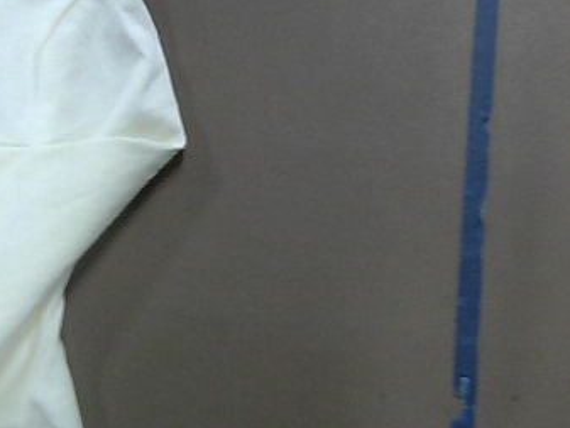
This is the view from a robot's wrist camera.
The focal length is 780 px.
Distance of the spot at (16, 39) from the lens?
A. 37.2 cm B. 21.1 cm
A
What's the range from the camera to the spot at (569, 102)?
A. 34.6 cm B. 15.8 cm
A
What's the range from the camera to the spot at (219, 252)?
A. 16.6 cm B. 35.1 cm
B
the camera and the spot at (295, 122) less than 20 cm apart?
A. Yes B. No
B
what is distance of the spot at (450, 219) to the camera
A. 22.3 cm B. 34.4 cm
B
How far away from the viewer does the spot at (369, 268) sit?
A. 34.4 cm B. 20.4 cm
A
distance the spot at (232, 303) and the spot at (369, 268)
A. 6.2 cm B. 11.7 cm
A
